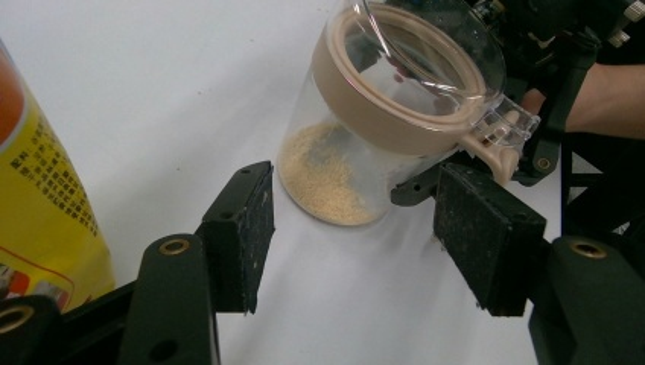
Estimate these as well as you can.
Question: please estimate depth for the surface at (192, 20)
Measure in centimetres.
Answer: Approx. 24.9 centimetres

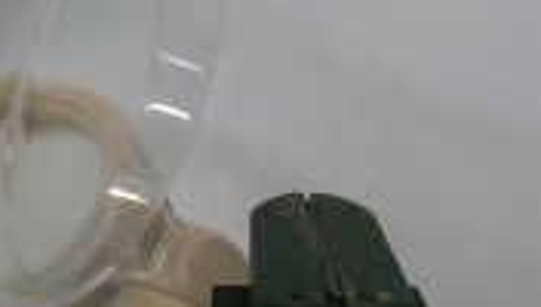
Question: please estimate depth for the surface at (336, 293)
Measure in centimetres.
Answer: Approx. 8.3 centimetres

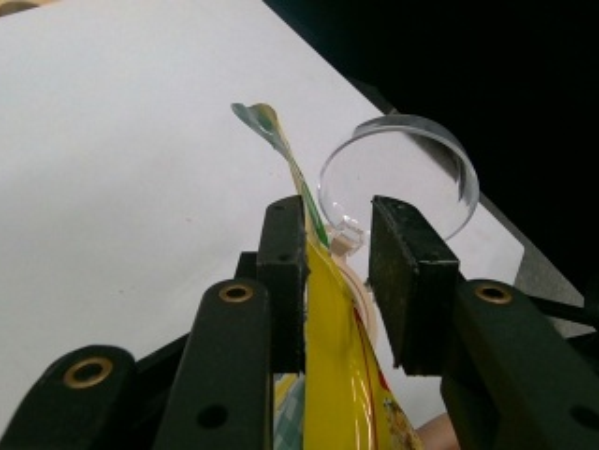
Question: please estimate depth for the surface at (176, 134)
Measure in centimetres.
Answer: Approx. 34.2 centimetres

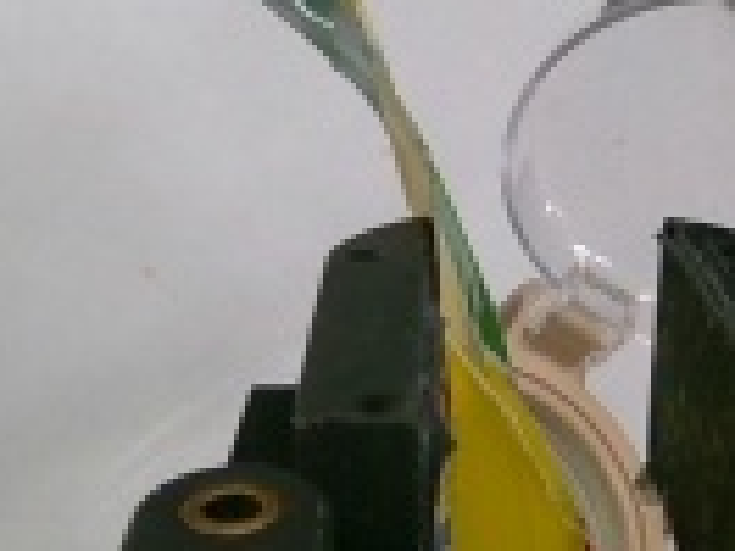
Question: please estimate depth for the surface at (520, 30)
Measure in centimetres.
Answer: Approx. 43.4 centimetres

